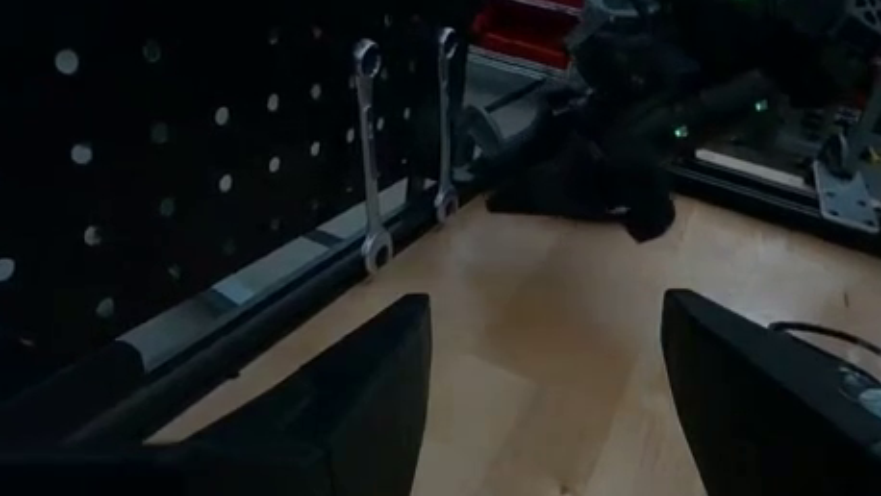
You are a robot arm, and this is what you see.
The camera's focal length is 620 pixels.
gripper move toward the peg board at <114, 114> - left 15 cm, up 1 cm, forward 12 cm
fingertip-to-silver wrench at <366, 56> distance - 27 cm
